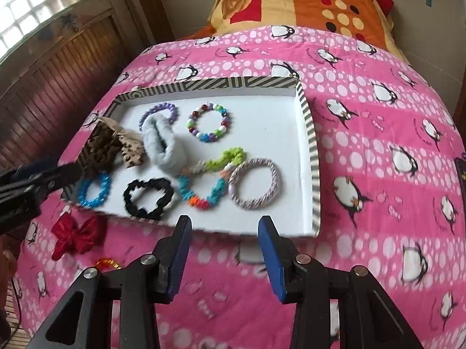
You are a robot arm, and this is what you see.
Toward which side of the frame must the red bow be moved to get to the grey scrunchie at pixel <165, 151>? Say left or right. Answer in JSON. Answer: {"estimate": "right"}
Quick one: the grey scrunchie at pixel <165, 151> wider than 8.1 cm? Answer in JSON. Answer: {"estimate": false}
Please say whether the black scrunchie at pixel <156, 183> appears left or right of the red bow in the photo. Answer in JSON. Answer: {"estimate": "right"}
With respect to the red bow, does the grey scrunchie at pixel <165, 151> appear down or up in the frame? Answer in JSON. Answer: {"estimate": "up"}
Where is the red bow vertically in the frame compared to the black scrunchie at pixel <156, 183>, up or down? Answer in JSON. Answer: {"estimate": "down"}
